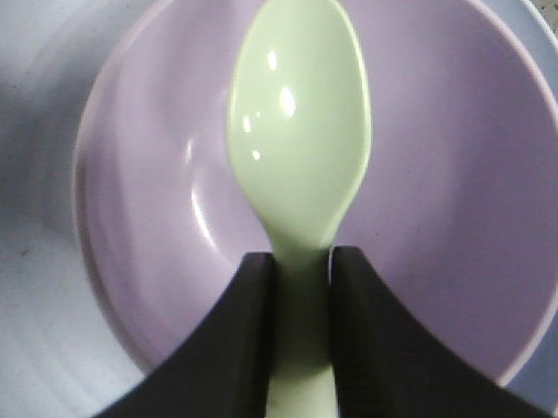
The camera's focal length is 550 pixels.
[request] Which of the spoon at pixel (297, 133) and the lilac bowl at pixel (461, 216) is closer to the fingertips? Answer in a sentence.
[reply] For the lilac bowl at pixel (461, 216) versus the spoon at pixel (297, 133), the item nearer the tool tip is the spoon.
